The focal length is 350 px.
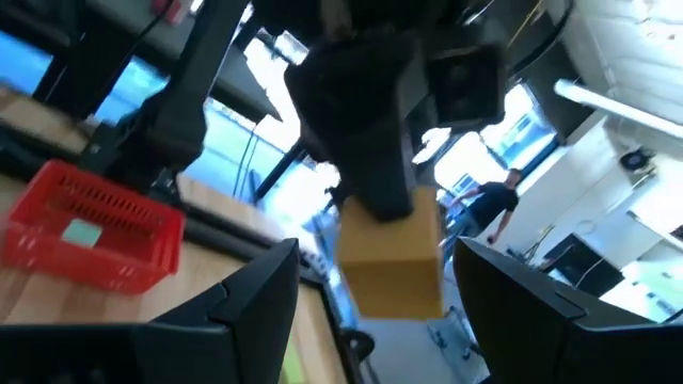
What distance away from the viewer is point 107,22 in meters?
0.637

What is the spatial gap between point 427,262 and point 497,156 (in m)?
4.239

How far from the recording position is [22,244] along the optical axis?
0.312m

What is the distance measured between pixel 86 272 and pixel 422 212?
384 millimetres

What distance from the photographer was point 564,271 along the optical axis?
3406 millimetres

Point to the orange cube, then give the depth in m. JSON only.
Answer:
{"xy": [394, 261], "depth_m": 0.098}

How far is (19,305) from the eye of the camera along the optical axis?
30.4 cm

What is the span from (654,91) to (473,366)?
10.280ft

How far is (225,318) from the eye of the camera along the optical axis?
6.0 cm

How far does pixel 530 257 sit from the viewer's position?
12.779 feet

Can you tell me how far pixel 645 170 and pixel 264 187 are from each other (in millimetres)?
4118

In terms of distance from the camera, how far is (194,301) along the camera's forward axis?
67 millimetres

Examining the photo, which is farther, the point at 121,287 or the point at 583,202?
the point at 583,202

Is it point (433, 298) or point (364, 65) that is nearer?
point (433, 298)

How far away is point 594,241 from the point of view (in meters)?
3.877

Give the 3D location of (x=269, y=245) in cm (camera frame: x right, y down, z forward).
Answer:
(-14.7, 9.7, 64.2)

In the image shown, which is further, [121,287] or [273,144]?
[273,144]

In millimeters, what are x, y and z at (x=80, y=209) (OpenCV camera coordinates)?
(-324, 20, 414)
